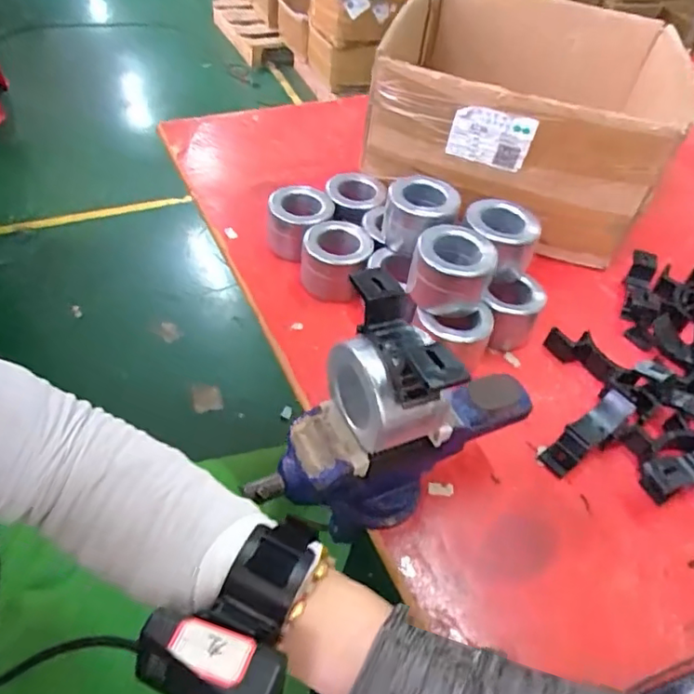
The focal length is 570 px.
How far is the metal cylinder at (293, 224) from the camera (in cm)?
62.6
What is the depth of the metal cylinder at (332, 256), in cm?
59.2
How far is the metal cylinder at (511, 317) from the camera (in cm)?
57.0
